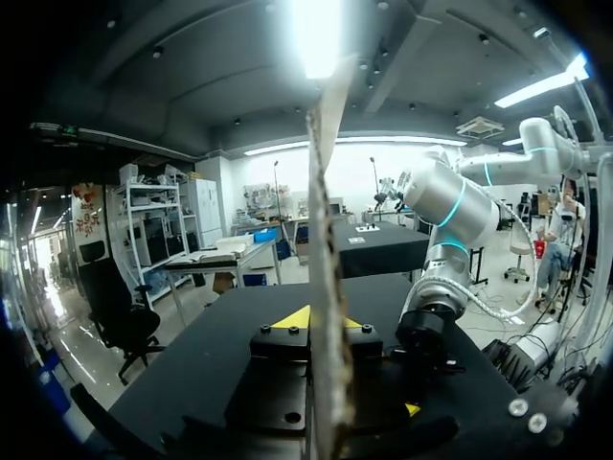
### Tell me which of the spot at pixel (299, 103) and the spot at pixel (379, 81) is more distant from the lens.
The spot at pixel (299, 103)

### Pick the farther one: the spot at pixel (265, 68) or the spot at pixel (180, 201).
The spot at pixel (180, 201)

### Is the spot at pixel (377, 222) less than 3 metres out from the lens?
Yes

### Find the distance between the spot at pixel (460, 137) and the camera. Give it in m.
3.87 metres

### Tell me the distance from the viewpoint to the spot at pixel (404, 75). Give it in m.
2.57 metres

